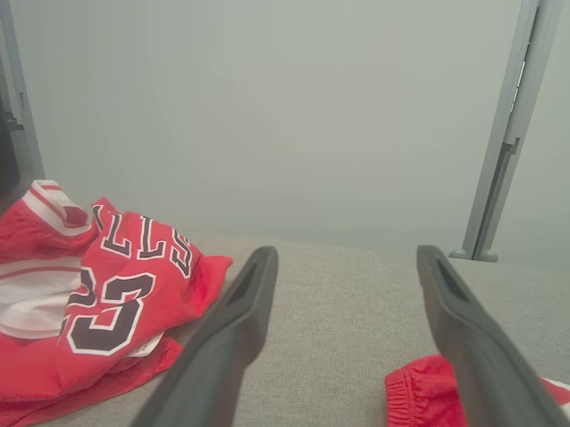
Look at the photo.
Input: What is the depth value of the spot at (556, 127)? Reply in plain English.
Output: The spot at (556, 127) sits about 591 mm away.
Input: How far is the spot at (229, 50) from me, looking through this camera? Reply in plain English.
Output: I'd say 656 mm.
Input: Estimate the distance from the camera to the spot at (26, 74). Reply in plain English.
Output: Roughly 743 mm from the viewpoint.
